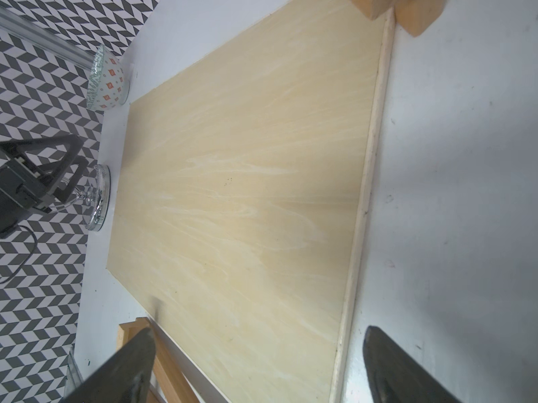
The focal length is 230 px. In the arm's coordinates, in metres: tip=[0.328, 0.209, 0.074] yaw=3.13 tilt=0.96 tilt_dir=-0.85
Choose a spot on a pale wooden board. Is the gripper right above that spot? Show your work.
Pale wooden board: pixel (238, 195)
Going straight down, the gripper lands at: (312, 310)
Offset right in the image ≈ -0.063 m
Offset up in the image ≈ 0.078 m
Image right, in the arm's axes = (cos(yaw), sin(yaw)) = (cos(3.13), sin(3.13)) = (-1.000, 0.012)
Image up, in the arm's axes = (-sin(yaw), cos(yaw)) = (-0.012, -1.000)
Move = offset right * image right + offset up * image up = -0.063 * (-1.000, 0.012) + 0.078 * (-0.012, -1.000) = (0.062, -0.079) m
Goal = tip + move = (0.328, 0.209) + (0.062, -0.079) = (0.390, 0.130) m
Length of the move = sqrt(0.062^2 + (-0.079)^2) = 0.100 m
Lined up (within 0.02 m)? 0.100 >= 0.02, so no
